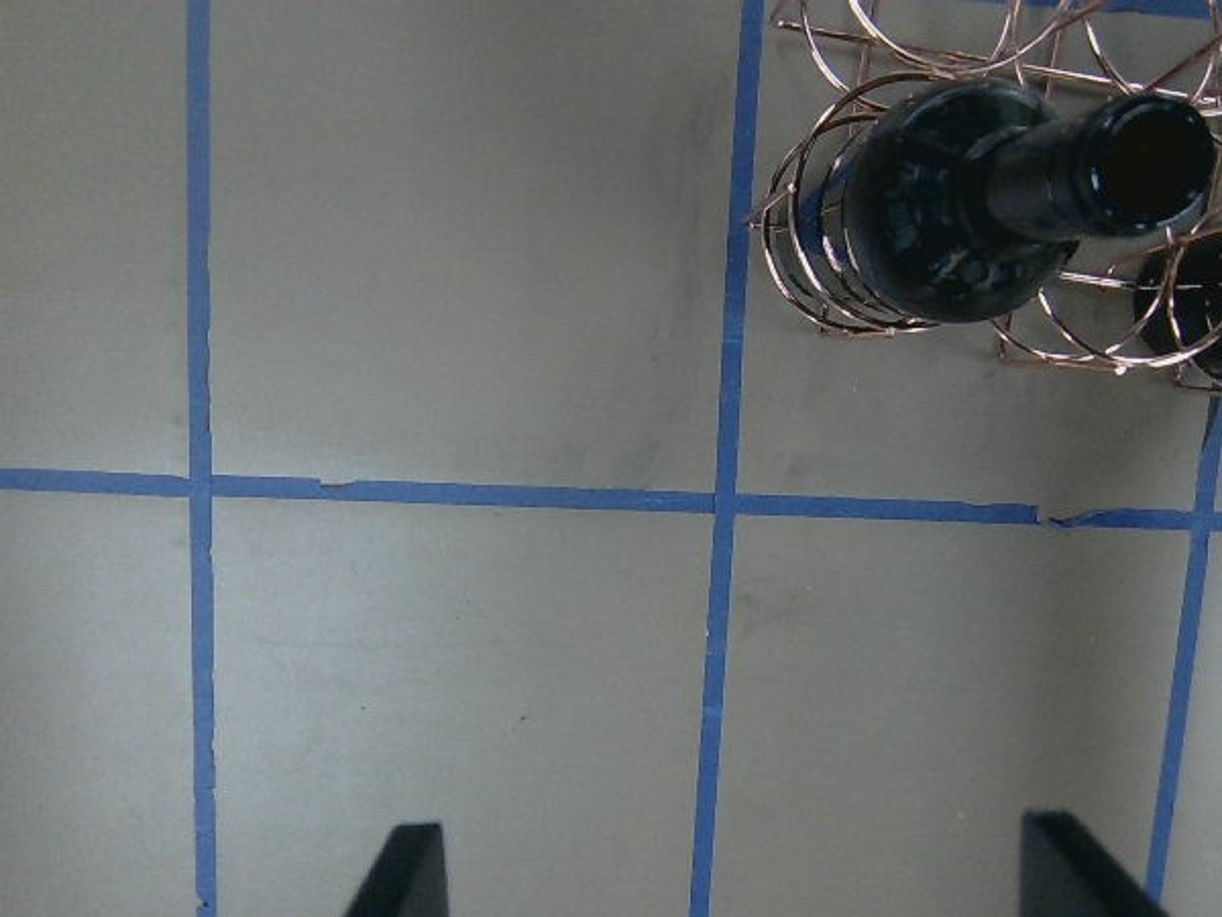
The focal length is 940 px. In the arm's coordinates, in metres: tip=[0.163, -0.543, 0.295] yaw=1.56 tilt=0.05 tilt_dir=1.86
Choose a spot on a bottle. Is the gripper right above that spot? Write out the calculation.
Bottle: pixel (958, 204)
Spot straight below the gripper: (655, 563)
Gap right in the picture ≈ 0.077 m
Gap up in the picture ≈ 0.128 m
Picture right, in the arm's axes = (cos(yaw), sin(yaw)) = (cos(1.56), sin(1.56)) = (0.011, 1.000)
Picture up, in the arm's axes = (-sin(yaw), cos(yaw)) = (-1.000, 0.011)
Move = gap right · picture right + gap up · picture up = 0.077 · (0.011, 1.000) + 0.128 · (-1.000, 0.011) = (-0.127, 0.078) m
New position = tip + move = (0.163, -0.543) + (-0.127, 0.078) = (0.036, -0.465) m
Length of the move = √((-0.127)² + 0.078²) = 0.149 m
Lined up (within 0.02 m)? 0.149 ≥ 0.02, so no
